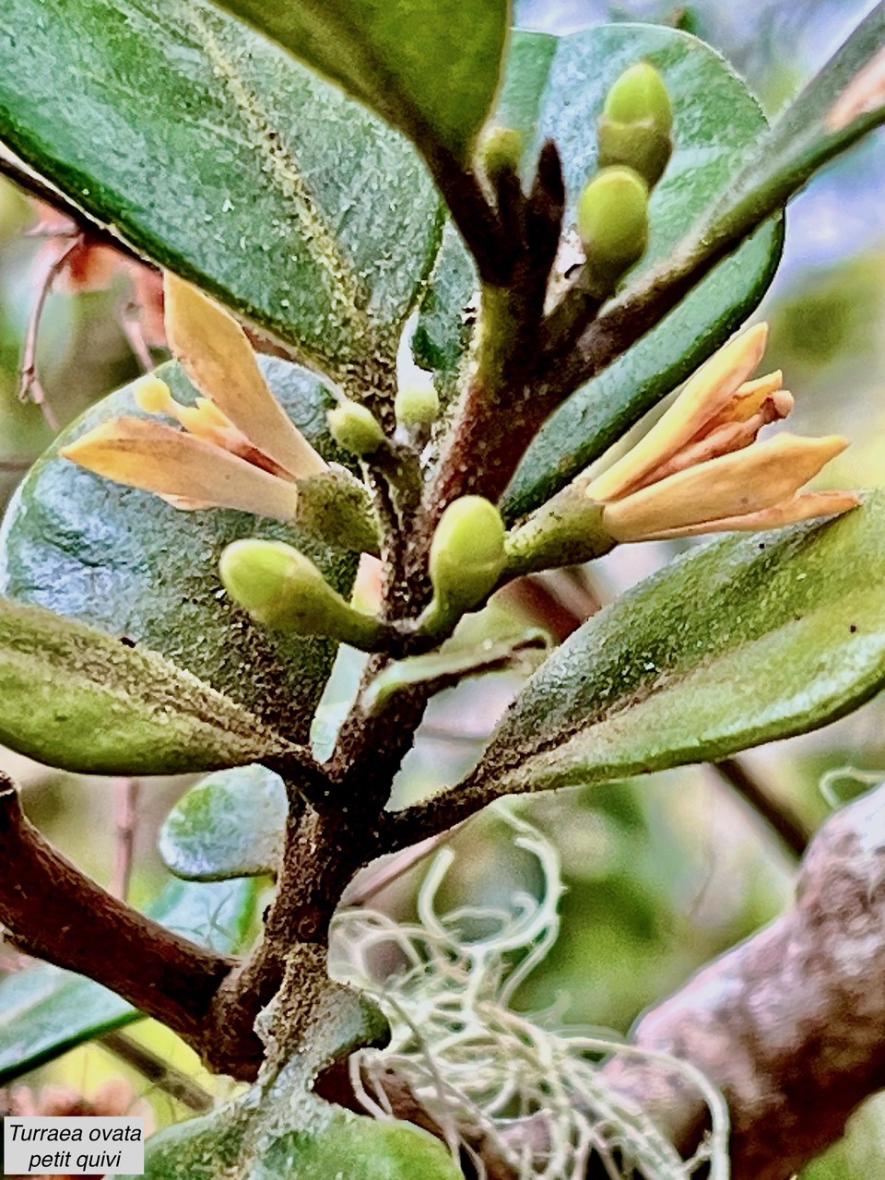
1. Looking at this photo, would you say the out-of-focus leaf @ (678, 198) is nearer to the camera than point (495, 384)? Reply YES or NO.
NO
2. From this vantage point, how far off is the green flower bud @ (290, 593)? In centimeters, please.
9 cm
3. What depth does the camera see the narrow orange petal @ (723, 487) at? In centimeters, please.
10 cm
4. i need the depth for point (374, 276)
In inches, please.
4 in
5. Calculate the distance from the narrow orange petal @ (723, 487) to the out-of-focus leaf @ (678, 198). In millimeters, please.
29 mm
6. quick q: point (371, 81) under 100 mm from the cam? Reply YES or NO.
YES
